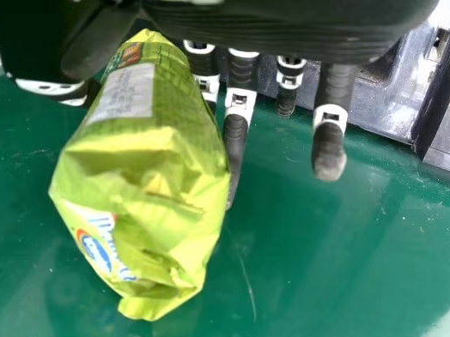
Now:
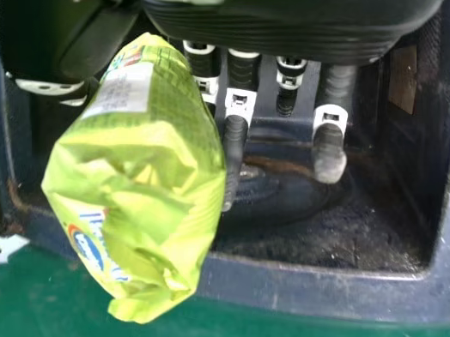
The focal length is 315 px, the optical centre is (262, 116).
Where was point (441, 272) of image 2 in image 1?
[398, 83]
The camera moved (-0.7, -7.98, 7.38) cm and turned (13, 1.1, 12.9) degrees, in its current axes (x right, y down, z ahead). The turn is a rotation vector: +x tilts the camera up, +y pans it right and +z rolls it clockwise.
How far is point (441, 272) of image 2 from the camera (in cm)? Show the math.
In image 1: (398, 83)
Lens distortion: too large to triangulate
Depth by eye ≈ 13.9 cm
